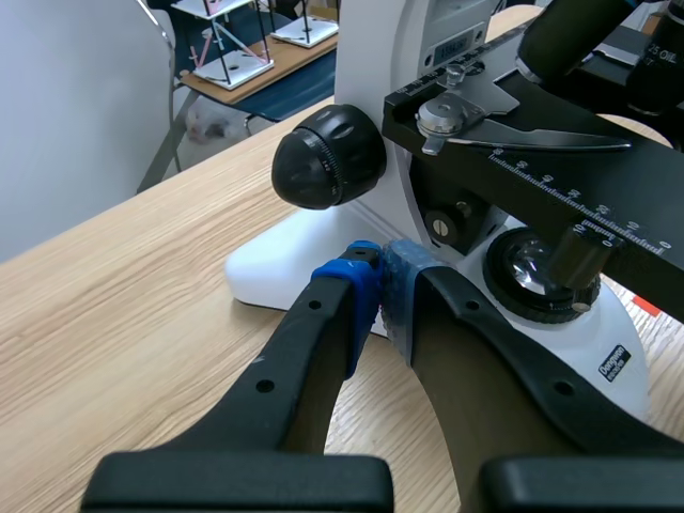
What's the depth to the flat black crossbar at (235, 482)?
Answer: 4.4 centimeters
Estimate depth: pixel (312, 317).
Answer: 8.9 centimeters
Tell me which of pixel (62, 420) and pixel (277, 77) sits nearer to the lens.
Answer: Pixel (62, 420)
In the actual world, the flat black crossbar at (235, 482) is how far from pixel (62, 420)?
Answer: 30.4 centimeters
Estimate the camera's range to pixel (196, 203).
Answer: 40.1 centimeters
Tell me the distance from the viewpoint to pixel (369, 126).
Answer: 22.7 centimeters
Compute the depth of pixel (606, 200) in camera coordinates.
Answer: 13.5 centimeters
